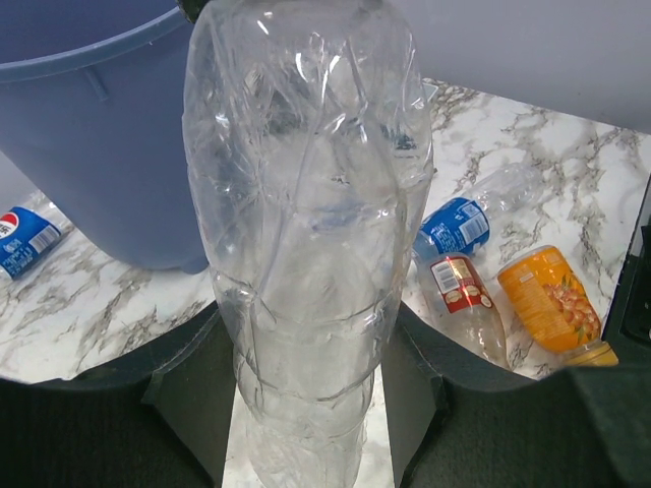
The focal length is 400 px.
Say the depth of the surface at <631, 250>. 0.453 metres
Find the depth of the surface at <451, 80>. 0.733 metres
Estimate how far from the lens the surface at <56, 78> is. 0.259 metres
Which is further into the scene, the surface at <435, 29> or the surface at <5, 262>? the surface at <435, 29>
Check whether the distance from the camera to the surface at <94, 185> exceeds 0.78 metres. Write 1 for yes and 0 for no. 0
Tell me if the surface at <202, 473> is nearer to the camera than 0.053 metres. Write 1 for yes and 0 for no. 0
